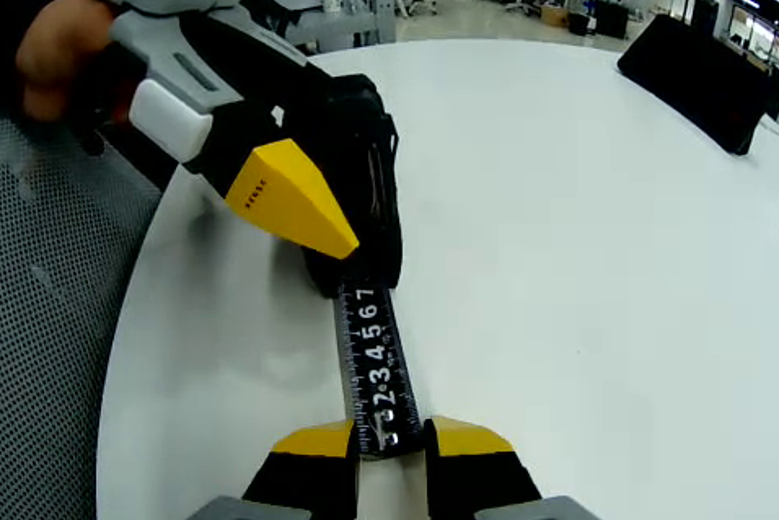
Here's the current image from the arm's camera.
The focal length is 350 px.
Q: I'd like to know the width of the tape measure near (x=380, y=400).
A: 2.4 centimetres
